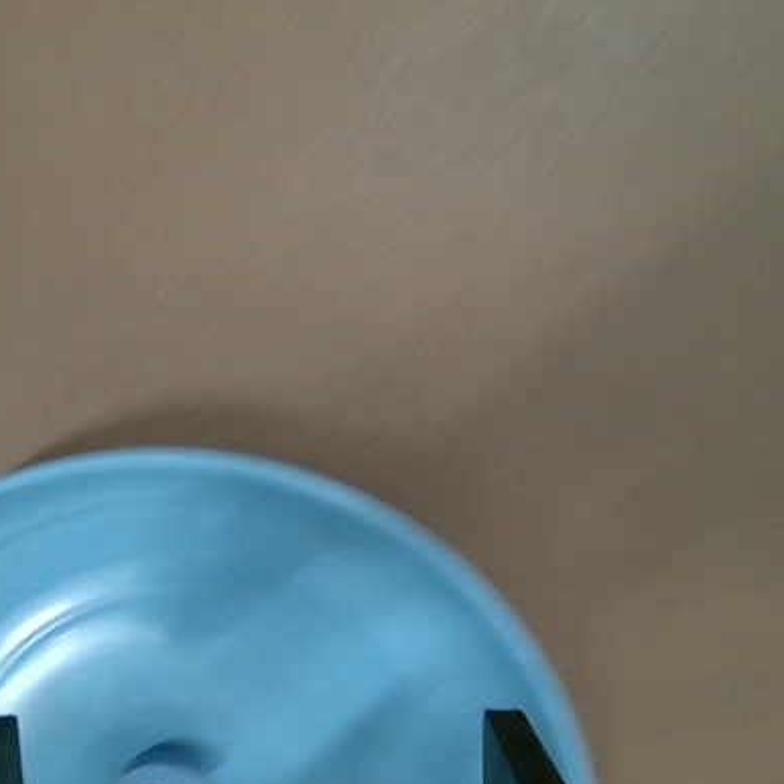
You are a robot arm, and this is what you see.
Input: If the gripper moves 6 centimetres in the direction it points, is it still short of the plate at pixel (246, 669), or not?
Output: nope
